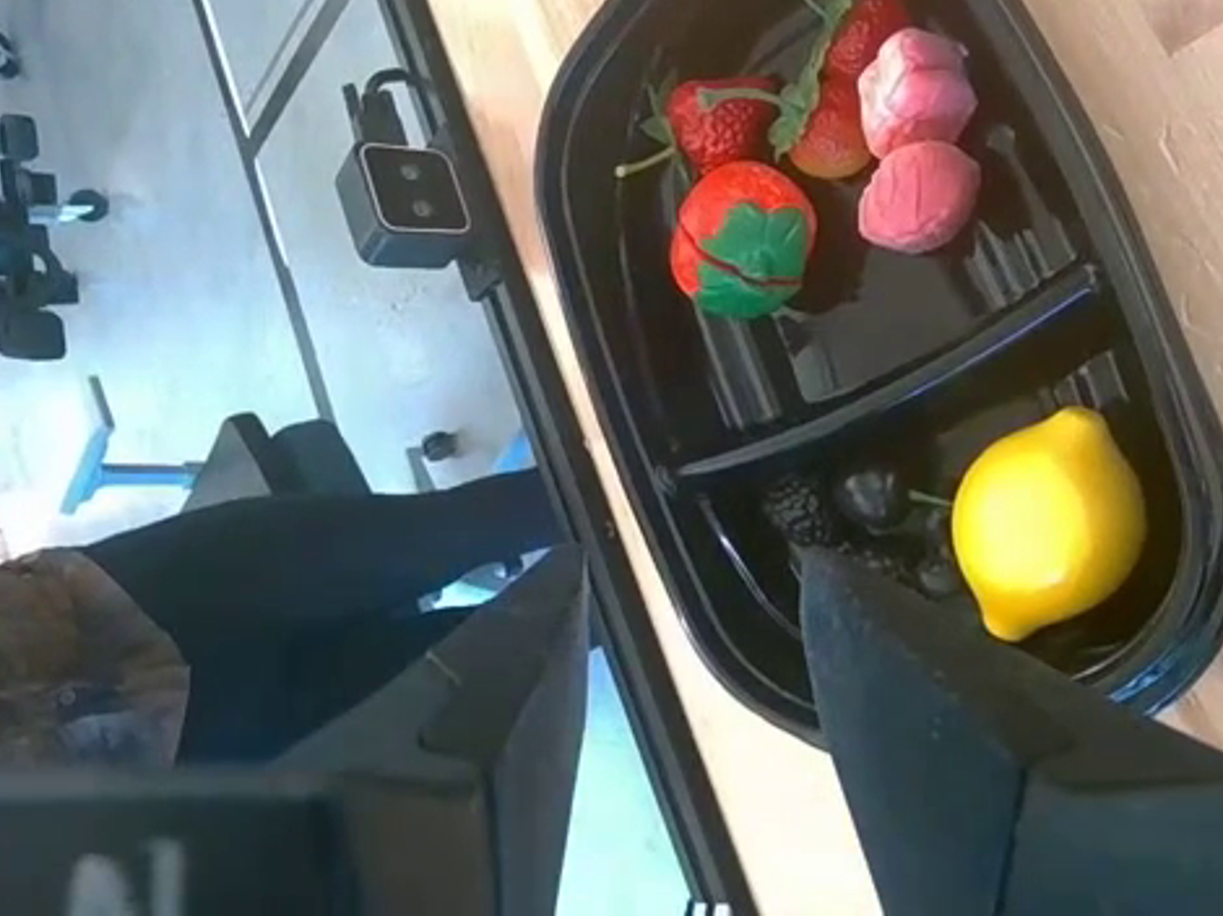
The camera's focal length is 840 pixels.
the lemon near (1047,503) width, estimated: 46 millimetres
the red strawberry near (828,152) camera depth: 245 millimetres
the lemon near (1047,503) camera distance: 196 millimetres
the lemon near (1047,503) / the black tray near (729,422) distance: 113 millimetres
